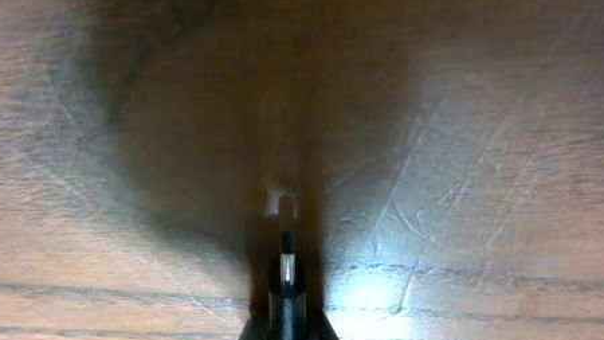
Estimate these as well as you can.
**From the camera, how far is point column 40, row 256? Give it in centimetres. Just the number.**
8.1

**the depth at point column 545, row 281? Give it in centimetres. Just the number.**
8.7

**Who is nearer to the camera, point column 525, row 241 or point column 18, row 15?**
point column 18, row 15

**Estimate how far from the lens point column 35, row 147 is. Give it in centimetres. Just the number.**
6.6

